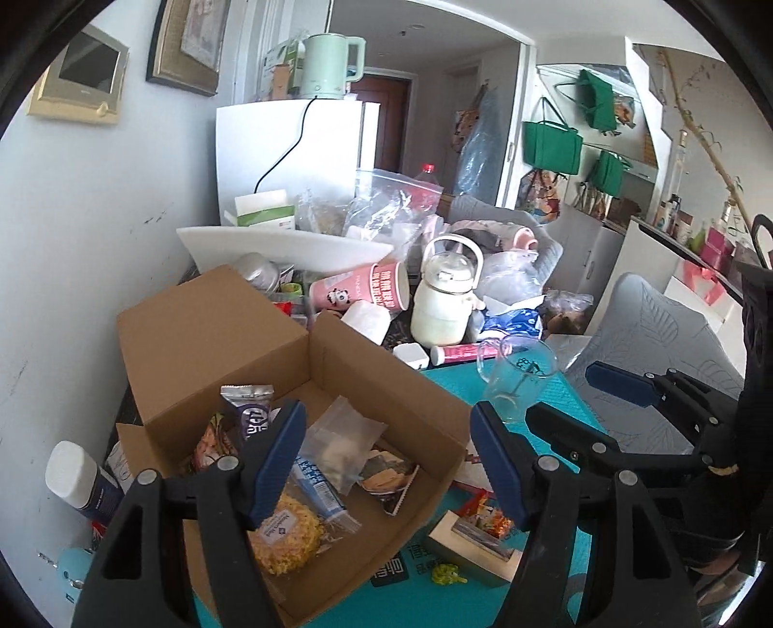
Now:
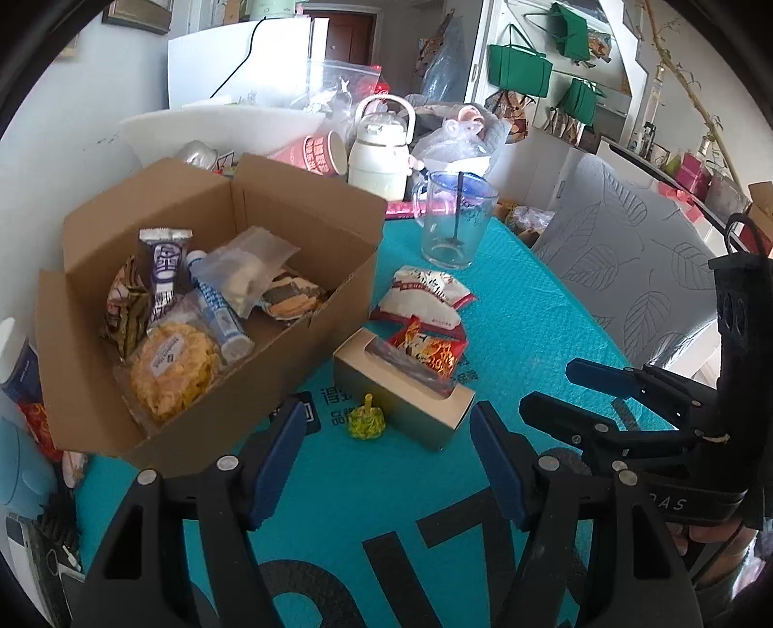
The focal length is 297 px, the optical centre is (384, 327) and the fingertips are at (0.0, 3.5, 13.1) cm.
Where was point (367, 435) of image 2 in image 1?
[446, 582]
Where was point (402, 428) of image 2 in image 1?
[470, 575]
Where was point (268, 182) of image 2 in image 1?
[350, 351]
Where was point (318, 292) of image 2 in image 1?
[404, 467]
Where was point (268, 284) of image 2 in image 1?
[363, 464]
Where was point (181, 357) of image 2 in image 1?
[293, 531]
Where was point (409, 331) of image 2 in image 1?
[480, 505]
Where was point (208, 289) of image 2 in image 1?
[303, 460]
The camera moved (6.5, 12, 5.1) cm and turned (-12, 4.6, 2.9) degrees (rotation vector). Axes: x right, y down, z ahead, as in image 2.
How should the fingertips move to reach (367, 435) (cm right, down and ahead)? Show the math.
In image 1: (446, 582)
Lens distortion: too large to triangulate
Estimated depth: about 19.8 cm
Right of the camera: about -1.2 cm
Down from the camera: about 7.6 cm
Offset = (right, down, depth) - fingertips = (-1.2, 7.6, 19.8) - (0.0, 3.5, 13.1) = (-1.2, 4.1, 6.7) cm
Would closing now pinch that exact spot? no
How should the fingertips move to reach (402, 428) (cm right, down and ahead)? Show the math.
In image 1: (470, 575)
Lens distortion: too large to triangulate
Estimated depth: about 21.3 cm
Right of the camera: about 1.3 cm
Down from the camera: about 7.6 cm
Offset = (right, down, depth) - fingertips = (1.3, 7.6, 21.3) - (0.0, 3.5, 13.1) = (1.3, 4.1, 8.2) cm
Would closing now pinch that exact spot? no
